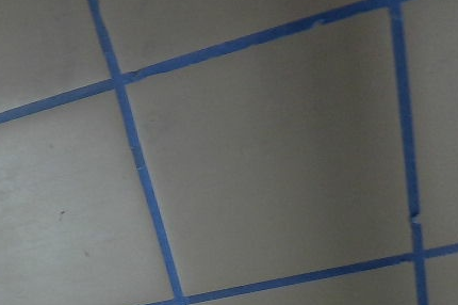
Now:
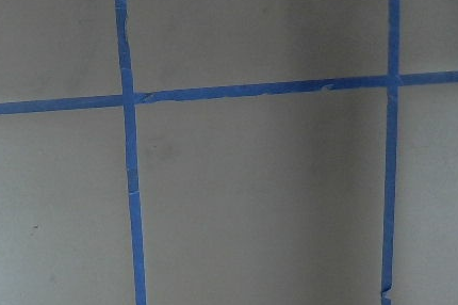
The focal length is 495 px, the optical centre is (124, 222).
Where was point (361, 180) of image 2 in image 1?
[371, 112]
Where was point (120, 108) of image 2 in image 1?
[112, 91]
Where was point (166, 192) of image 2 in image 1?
[172, 161]
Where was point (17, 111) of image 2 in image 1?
[21, 114]
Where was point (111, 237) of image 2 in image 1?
[130, 210]
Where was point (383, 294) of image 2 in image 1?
[412, 220]
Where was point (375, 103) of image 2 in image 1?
[376, 27]
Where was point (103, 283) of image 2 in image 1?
[133, 250]
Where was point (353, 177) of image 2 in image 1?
[361, 110]
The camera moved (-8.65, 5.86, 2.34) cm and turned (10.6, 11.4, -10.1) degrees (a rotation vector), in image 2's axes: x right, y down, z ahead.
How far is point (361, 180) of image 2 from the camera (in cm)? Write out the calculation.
In image 1: (371, 112)
Lens distortion: small
With the camera's turn undone = (371, 112) rotated by (-10.6, -11.4, 10.1) degrees = (261, 242)
Disparity in x = 261 - 361 = -100 px
Pixels from centre = 261 - 124 = 137 px
Depth = (focal length · move right - pixels from centre · move ahead) / disparity = (495 · (-8.65) - 137 · 2.34) / (-100) = (-4281.75 - 320.58) / (-100) = -4602.33 / (-100) = 46.0 cm
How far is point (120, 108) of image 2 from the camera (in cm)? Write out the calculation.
In image 1: (112, 91)
Lens distortion: small
With the camera's turn undone = (112, 91) rotated by (-10.6, -11.4, 10.1) degrees = (29, 175)
Disparity in x = 29 - 120 = -91 px
Pixels from centre = 29 - 124 = -95 px
Depth = (focal length · move right - pixels from centre · move ahead) / disparity = (495 · (-8.65) - (-95) · 2.34) / (-91) = (-4281.75 - (-222.3)) / (-91) = -4059.45 / (-91) = 44.6 cm
